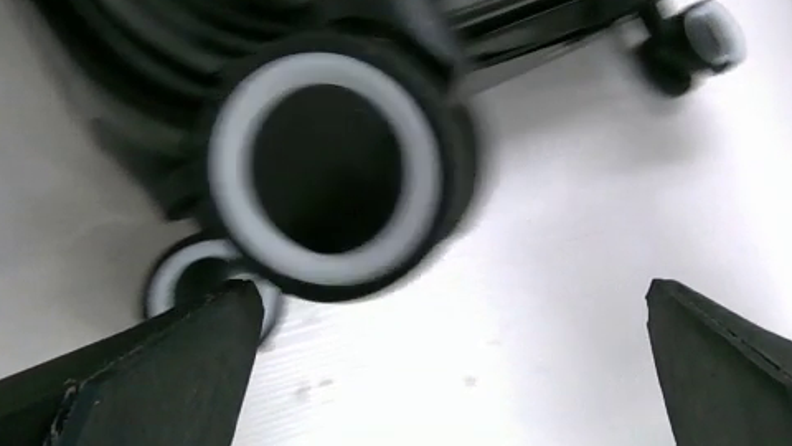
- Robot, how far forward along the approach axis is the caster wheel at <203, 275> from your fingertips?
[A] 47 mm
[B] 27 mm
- A
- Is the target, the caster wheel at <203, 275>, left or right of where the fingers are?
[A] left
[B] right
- A
